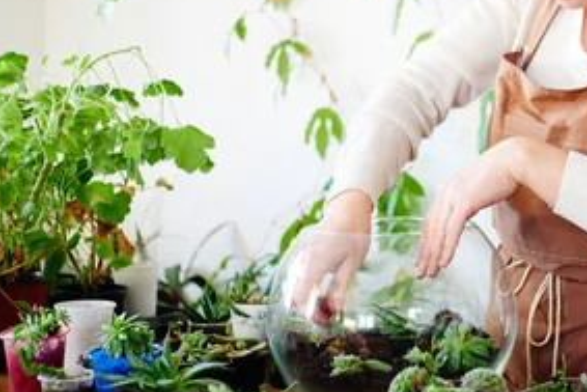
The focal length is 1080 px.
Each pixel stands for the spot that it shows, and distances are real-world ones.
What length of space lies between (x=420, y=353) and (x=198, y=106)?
2.40 m

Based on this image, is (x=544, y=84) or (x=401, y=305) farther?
(x=544, y=84)

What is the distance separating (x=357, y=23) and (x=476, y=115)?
0.46 m

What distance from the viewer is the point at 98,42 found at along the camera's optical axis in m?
3.62

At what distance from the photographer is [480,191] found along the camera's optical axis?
4.08 feet

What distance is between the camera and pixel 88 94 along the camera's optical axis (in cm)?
166

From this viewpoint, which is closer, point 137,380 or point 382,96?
point 137,380

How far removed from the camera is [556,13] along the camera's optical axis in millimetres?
1538

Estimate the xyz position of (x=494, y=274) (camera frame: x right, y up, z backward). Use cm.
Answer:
(23, -9, -122)

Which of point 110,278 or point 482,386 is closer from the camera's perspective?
point 482,386

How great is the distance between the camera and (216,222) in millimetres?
3376

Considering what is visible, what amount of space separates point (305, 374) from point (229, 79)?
218cm

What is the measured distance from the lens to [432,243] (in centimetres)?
120

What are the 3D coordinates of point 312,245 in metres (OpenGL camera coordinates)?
(0.02, -0.05, -1.20)

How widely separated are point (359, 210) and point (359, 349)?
1.03 ft

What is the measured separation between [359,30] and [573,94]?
59.4 inches

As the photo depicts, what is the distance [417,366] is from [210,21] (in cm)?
238

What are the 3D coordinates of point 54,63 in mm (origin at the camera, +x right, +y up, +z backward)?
(-792, 445, -3687)

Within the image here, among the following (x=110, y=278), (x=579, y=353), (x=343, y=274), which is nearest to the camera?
(x=343, y=274)

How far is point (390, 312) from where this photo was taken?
115cm

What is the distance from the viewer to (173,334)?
157cm

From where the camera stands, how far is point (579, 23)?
1511mm

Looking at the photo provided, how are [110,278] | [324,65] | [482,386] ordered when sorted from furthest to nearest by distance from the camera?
1. [324,65]
2. [110,278]
3. [482,386]
